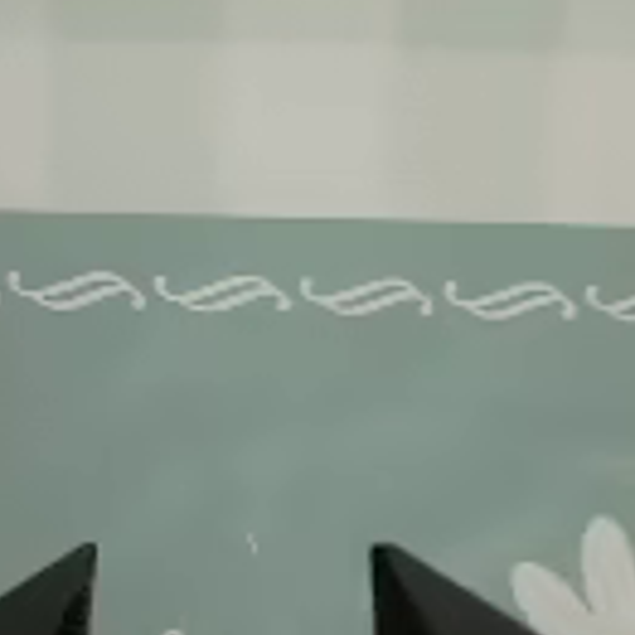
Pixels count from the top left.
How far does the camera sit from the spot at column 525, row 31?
approx. 11.1 inches
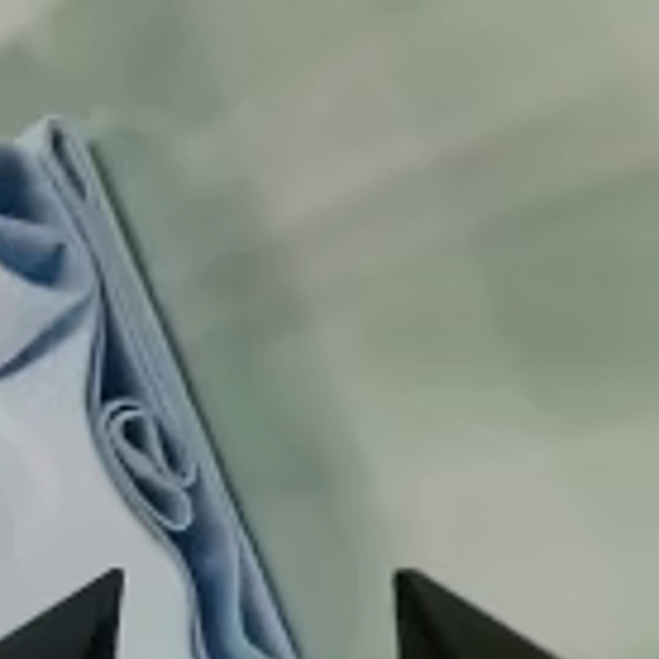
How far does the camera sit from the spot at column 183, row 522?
approx. 10.3 inches
